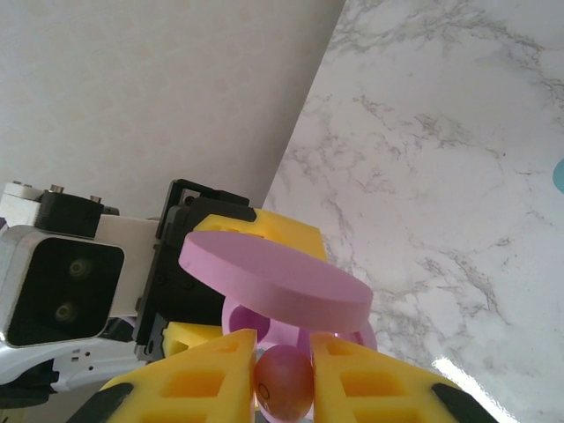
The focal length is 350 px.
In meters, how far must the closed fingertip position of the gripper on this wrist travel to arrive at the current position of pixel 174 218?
0.094

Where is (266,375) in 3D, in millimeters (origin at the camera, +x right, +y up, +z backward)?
(-4, -40, -84)

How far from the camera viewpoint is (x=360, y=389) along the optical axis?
0.233 ft

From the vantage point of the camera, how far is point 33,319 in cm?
12.5

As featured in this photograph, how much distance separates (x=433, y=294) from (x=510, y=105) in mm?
221

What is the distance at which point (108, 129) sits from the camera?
606 mm

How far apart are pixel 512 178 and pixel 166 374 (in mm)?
384

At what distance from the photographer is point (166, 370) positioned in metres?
0.068

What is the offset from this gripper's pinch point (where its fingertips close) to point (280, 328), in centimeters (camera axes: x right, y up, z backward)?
(-0.2, -0.3, -2.1)

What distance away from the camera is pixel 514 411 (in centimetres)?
30.8

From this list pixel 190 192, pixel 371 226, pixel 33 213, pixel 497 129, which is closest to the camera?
pixel 33 213

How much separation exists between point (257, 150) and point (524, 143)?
518 millimetres

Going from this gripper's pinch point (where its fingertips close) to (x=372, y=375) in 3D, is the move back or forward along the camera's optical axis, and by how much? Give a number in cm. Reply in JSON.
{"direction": "back", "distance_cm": 2.4}

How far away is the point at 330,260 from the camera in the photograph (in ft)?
1.787

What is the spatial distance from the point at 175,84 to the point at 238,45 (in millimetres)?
141

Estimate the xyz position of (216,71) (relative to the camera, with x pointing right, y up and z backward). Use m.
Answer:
(-0.128, 0.266, -0.654)

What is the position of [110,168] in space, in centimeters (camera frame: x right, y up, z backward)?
(-32.0, 7.9, -63.3)

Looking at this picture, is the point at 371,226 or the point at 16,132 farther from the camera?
the point at 16,132

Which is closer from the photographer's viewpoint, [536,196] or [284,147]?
[536,196]

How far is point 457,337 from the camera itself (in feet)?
1.184

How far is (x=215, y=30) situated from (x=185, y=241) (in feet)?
2.083

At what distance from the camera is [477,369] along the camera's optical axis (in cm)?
33.9

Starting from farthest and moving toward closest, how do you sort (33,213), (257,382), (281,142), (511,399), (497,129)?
(281,142)
(497,129)
(511,399)
(33,213)
(257,382)

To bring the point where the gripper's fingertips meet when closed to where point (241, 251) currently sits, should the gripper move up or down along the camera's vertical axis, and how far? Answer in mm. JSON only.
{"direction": "up", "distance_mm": 25}

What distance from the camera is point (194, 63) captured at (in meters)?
0.630

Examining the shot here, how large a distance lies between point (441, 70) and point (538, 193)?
0.205 metres

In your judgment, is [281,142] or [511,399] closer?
[511,399]
